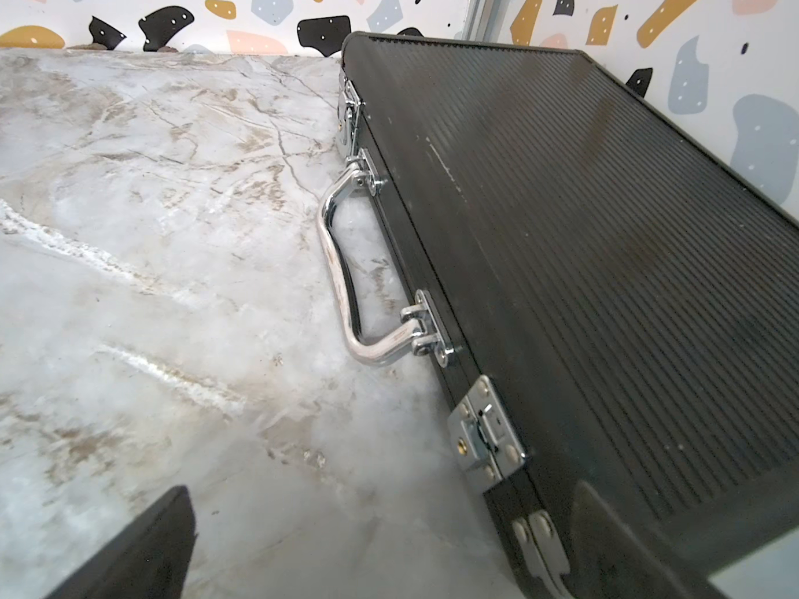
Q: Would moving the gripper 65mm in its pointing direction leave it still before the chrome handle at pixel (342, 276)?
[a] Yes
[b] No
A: a
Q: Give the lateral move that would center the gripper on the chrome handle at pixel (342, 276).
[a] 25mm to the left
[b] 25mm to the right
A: a
